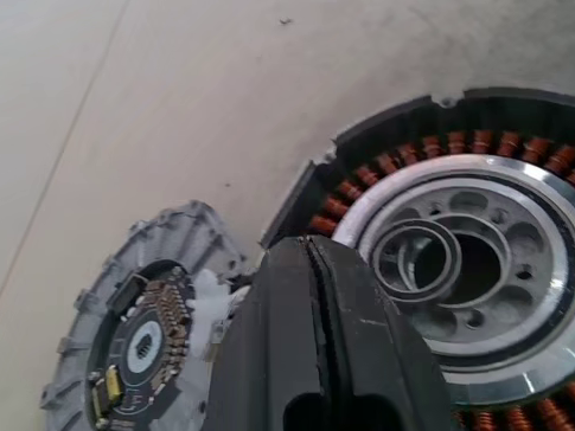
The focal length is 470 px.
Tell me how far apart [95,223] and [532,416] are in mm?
177

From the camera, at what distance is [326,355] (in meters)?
0.065

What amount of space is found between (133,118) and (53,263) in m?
0.082

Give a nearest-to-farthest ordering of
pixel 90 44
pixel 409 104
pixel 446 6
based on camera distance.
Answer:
pixel 409 104 < pixel 446 6 < pixel 90 44

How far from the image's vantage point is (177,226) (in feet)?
0.499

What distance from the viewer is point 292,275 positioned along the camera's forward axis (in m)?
0.080

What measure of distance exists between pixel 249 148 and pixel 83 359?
0.322ft

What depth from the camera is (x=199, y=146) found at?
0.202 metres

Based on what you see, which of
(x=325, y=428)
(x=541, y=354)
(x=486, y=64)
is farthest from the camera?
(x=486, y=64)

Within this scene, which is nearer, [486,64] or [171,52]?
[486,64]

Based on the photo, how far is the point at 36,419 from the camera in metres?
0.158

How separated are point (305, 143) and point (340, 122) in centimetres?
1.5

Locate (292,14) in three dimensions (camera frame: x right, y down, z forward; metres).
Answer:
(0.002, -0.097, 0.226)

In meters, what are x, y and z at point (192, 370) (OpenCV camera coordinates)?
(-0.023, 0.038, 0.113)

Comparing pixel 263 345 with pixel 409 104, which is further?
pixel 409 104

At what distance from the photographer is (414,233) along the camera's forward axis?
0.365 ft

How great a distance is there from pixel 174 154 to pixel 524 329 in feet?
0.513

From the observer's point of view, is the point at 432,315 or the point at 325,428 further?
the point at 432,315

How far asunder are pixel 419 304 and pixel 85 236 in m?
0.153

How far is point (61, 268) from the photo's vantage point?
19.6 cm

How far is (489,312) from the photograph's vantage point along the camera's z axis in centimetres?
9.6

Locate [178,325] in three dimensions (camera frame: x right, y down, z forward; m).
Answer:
(-0.031, 0.032, 0.134)

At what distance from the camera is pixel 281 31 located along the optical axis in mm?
222
